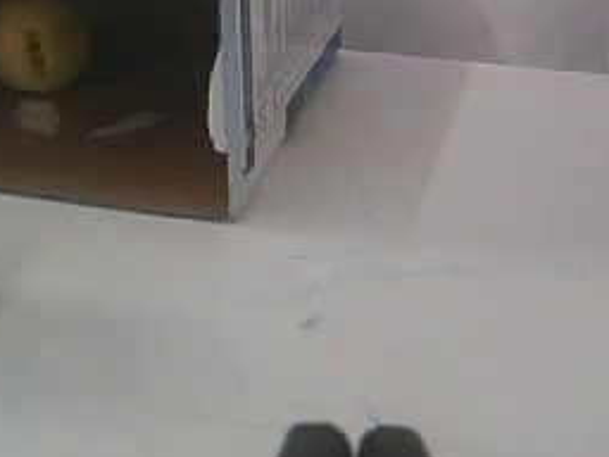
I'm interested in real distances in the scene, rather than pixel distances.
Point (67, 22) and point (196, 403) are 30.3 centimetres apart.
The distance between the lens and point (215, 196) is 57.5 centimetres.
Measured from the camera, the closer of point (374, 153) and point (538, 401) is point (538, 401).
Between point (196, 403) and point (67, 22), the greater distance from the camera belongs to point (67, 22).
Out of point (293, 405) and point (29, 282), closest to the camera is point (293, 405).
